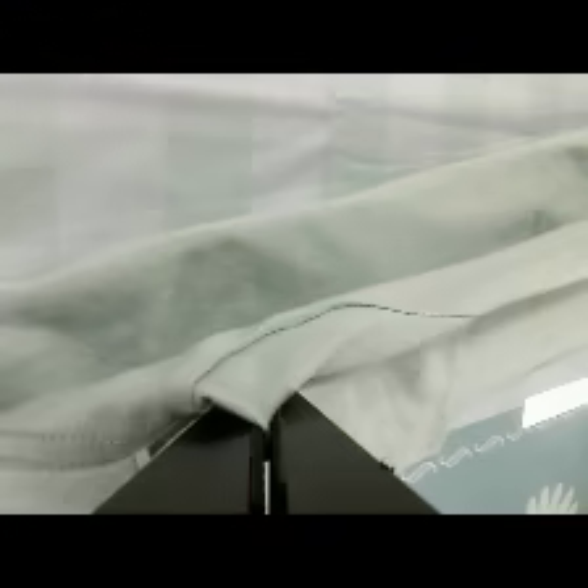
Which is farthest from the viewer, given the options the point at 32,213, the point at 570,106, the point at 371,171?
the point at 570,106

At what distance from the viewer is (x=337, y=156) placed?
28.6 centimetres

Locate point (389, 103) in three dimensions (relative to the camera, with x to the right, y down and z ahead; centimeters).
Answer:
(5.5, -9.6, 30.1)

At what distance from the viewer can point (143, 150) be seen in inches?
9.03

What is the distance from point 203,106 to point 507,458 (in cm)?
31.3

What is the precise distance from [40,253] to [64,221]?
0.044 feet

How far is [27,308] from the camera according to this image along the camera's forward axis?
211 millimetres

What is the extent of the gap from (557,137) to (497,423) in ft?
0.603

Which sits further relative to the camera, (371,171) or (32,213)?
(371,171)

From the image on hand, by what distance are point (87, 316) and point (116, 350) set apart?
0.018 m

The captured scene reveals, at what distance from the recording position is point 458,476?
388mm

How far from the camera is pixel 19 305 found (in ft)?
0.688

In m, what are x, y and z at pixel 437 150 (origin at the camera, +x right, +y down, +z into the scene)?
(0.085, -0.080, 0.327)

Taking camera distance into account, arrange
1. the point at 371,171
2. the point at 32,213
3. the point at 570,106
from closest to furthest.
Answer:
the point at 32,213 → the point at 371,171 → the point at 570,106

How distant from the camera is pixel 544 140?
1.247ft

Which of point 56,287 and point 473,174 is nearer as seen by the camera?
point 56,287

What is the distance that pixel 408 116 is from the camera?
310mm

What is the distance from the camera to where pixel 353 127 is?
0.289 metres

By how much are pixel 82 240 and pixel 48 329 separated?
3.3 centimetres

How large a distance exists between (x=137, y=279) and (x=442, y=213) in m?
0.175

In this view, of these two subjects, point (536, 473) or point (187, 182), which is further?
point (536, 473)

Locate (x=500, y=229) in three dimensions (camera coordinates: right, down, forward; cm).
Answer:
(12.9, -4.3, 36.1)

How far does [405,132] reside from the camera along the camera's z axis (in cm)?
31.0
